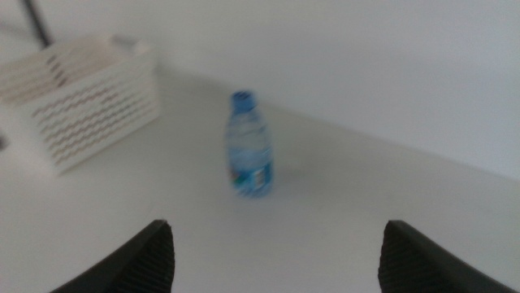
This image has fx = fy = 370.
### Would a computed width ratio of the blue cap near (242, 98) over the bottle near (248, 141) below one be a mistake?
No

### If told to leave out the narrower object, which of the blue cap near (242, 98) or the bottle near (248, 141) would you keep?
The bottle

